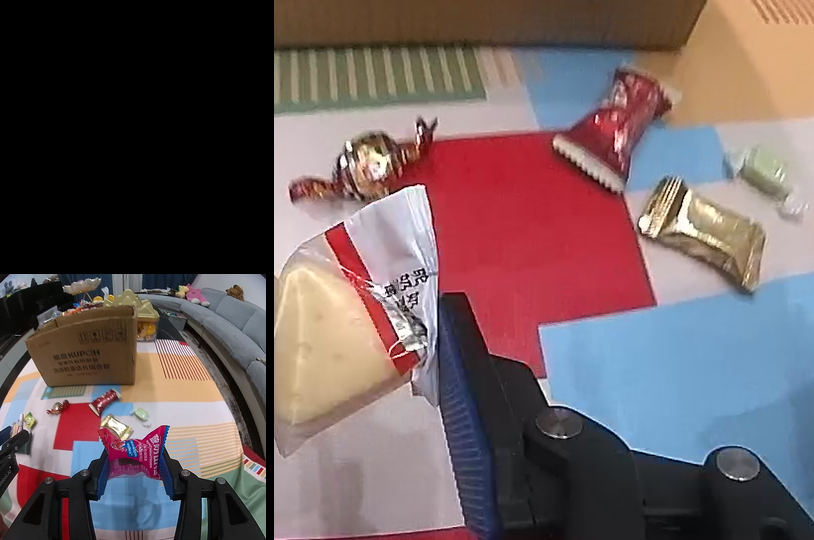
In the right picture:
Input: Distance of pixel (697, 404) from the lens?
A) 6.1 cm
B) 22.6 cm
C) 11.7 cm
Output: B
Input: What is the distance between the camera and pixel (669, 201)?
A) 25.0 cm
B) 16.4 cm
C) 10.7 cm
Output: A
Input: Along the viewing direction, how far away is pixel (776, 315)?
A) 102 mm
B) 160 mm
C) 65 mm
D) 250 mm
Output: D
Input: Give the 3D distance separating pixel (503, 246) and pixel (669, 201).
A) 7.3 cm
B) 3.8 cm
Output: A
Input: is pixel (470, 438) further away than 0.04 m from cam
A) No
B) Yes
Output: B
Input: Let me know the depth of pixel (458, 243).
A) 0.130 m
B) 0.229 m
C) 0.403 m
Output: B
